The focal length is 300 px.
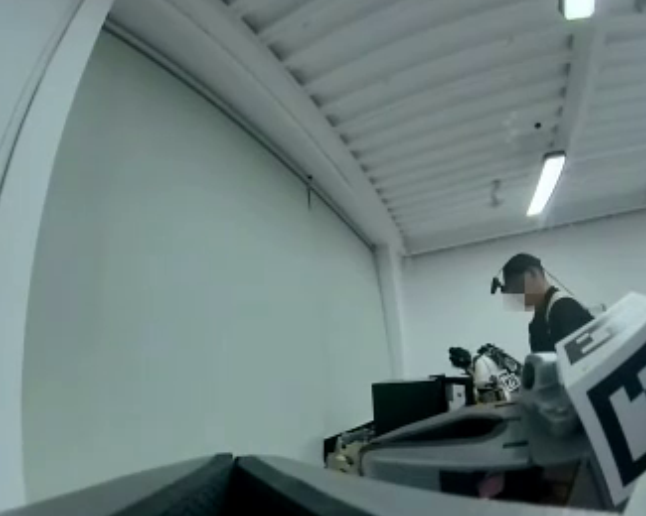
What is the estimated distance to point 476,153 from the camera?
10.000ft

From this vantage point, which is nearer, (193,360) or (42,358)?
(42,358)

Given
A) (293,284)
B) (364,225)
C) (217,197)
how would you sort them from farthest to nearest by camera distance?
(364,225) > (293,284) > (217,197)

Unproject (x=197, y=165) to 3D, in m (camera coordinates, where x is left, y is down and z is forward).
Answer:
(0.559, -0.450, 1.306)

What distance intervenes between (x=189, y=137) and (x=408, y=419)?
187.2cm

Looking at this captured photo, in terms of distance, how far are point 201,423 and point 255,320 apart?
0.570 meters

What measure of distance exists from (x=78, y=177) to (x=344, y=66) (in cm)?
190.7

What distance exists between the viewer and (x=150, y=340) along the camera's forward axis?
821 mm

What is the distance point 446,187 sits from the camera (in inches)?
142.43

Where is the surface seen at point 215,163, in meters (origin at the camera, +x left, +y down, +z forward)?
(0.518, -0.494, 1.441)

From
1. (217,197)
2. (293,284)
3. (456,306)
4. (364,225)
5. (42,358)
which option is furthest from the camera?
(456,306)

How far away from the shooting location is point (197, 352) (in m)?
0.993

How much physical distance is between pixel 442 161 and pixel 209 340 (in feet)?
9.800

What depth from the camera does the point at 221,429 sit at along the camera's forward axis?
0.989m

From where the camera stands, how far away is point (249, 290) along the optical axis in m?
1.396

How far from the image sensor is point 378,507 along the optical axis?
0.065 meters

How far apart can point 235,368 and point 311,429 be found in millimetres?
775

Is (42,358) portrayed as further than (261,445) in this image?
No

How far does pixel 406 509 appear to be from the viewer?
6.4 centimetres

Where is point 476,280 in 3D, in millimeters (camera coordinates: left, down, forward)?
(-2274, 281, 4465)

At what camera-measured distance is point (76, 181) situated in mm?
724

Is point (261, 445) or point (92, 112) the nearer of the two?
point (92, 112)

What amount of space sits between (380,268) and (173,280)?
3.267 metres
